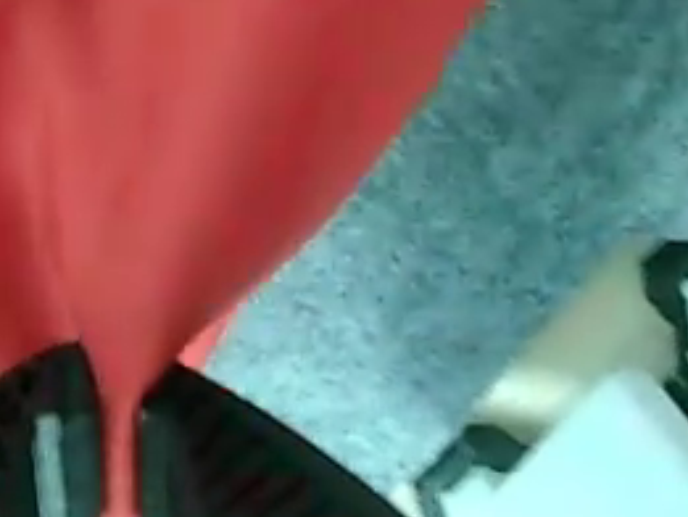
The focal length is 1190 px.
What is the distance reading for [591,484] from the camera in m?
0.20

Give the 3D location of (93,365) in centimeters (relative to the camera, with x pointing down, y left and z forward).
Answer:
(1.2, 2.8, 13.4)

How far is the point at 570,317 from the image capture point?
0.674 feet

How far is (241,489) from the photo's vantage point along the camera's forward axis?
10.8 cm

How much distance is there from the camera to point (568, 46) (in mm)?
181

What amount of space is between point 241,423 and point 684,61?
10.4cm

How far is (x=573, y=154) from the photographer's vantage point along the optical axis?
190mm

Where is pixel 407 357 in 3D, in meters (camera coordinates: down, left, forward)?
(0.016, -0.010, 0.200)

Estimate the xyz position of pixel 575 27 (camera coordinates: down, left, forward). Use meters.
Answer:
(-0.034, -0.034, 0.180)

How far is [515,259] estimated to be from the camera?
19.7 cm

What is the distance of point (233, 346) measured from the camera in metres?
0.19

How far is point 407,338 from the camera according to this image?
0.20 metres

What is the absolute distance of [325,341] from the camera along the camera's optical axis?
0.641 ft

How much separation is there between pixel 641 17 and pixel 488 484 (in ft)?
0.28

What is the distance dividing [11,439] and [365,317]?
0.09 m
